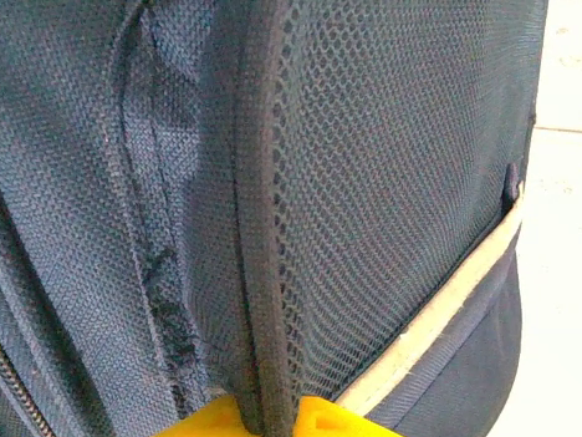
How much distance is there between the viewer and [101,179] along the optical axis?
0.09 metres

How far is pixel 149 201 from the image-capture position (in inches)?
3.47

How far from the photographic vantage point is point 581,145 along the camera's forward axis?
0.69 meters

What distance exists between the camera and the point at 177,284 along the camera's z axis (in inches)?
3.66

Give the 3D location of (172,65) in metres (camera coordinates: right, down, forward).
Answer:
(-0.019, -0.025, 0.079)

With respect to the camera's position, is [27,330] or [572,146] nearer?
[27,330]

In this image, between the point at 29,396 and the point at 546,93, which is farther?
the point at 546,93

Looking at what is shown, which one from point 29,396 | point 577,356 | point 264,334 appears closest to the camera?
point 264,334

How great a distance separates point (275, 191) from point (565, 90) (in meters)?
0.67

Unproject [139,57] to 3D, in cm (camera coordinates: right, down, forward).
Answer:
(-2.5, -2.7, 8.1)

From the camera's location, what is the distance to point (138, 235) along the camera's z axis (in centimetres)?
9.1

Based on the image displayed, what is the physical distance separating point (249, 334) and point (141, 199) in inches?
1.28

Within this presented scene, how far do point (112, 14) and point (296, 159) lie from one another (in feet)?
0.13

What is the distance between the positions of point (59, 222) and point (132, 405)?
0.155ft

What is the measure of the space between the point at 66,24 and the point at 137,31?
0.041 feet

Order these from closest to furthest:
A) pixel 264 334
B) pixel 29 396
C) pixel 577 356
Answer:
pixel 264 334 → pixel 29 396 → pixel 577 356

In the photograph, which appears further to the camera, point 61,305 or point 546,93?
point 546,93

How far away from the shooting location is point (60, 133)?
86 mm

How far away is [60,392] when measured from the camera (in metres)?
0.11

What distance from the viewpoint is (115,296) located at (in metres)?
0.10

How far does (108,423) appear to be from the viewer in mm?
116

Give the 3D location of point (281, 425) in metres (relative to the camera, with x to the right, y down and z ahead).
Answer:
(-0.002, 0.033, 0.076)

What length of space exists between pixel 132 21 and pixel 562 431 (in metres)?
0.71
